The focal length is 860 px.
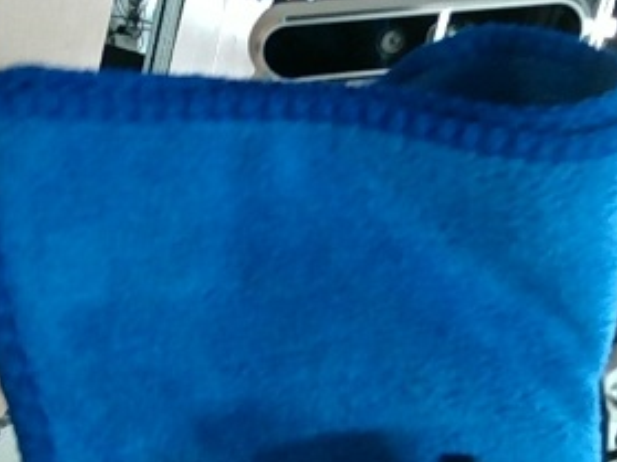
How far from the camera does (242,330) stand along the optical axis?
13.0cm

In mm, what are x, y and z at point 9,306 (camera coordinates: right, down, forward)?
(-41, 10, 120)

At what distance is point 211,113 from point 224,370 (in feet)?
0.126

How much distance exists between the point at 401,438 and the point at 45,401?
5.5cm

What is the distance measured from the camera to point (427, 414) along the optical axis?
0.449 ft

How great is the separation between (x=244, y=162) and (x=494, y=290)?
44 mm

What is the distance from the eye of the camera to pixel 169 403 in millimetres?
129

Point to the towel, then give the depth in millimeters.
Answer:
(290,330), 131 millimeters

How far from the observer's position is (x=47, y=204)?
0.393ft

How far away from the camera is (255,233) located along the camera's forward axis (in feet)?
0.418

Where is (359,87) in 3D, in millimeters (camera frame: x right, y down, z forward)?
(8, -21, 126)

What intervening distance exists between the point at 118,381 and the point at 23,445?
16mm

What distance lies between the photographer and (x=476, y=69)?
0.157 metres

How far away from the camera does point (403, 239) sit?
0.430ft

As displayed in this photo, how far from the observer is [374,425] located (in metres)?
0.136
